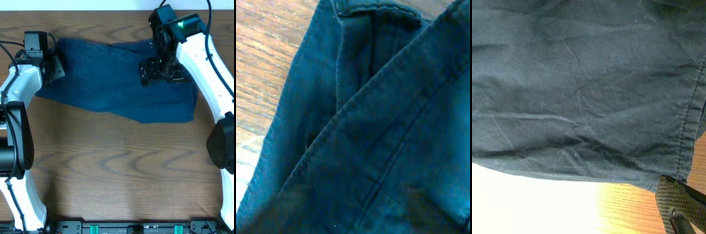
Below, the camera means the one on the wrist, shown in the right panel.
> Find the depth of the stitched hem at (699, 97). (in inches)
About 8.3 inches.
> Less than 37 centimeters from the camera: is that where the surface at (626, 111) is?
yes
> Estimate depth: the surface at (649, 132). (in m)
0.223 meters from the camera.
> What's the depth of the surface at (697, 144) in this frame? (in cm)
About 23.8 centimeters from the camera.
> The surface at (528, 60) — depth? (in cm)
18.6 centimeters from the camera.
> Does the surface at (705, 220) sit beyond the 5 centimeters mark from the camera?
yes
